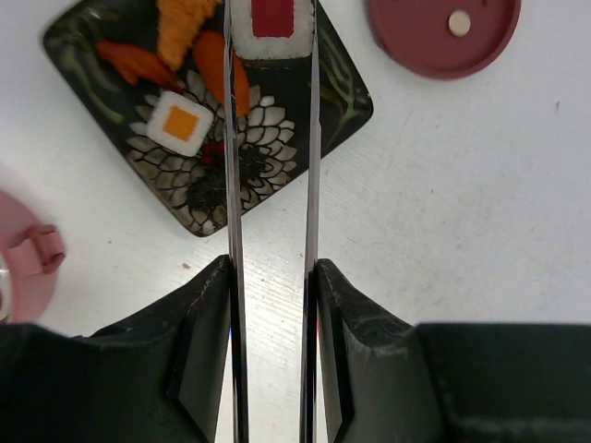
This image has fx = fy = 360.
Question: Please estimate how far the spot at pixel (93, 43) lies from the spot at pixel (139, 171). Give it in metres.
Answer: roughly 0.095 m

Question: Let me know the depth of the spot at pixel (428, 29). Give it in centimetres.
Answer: roughly 32.5 cm

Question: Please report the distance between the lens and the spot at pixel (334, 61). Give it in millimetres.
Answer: roughly 299 mm

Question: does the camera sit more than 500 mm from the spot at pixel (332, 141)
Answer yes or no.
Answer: no

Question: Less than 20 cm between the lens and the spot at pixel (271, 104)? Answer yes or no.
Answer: no

